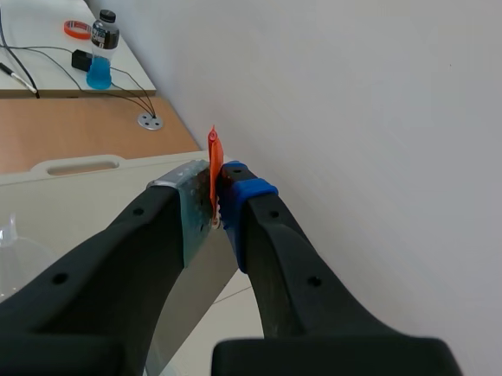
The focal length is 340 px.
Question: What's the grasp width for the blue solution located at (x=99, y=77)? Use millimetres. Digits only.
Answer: 62

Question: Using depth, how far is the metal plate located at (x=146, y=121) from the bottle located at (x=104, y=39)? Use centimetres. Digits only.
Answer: 24.3

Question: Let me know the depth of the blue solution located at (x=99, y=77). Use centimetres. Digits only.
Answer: 98.3

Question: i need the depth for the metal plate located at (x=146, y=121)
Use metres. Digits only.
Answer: 0.983

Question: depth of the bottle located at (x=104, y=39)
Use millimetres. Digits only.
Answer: 891

